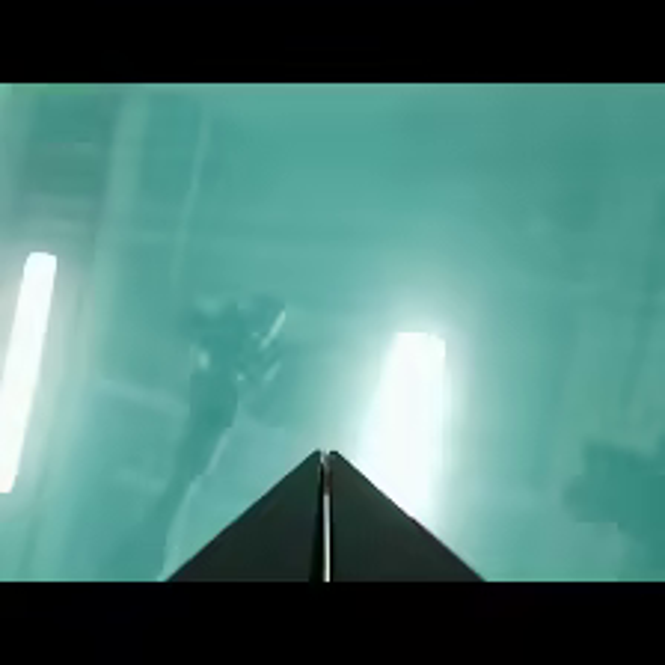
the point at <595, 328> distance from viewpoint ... 361 mm
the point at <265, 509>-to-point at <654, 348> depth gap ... 216 mm
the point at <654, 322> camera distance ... 348 mm
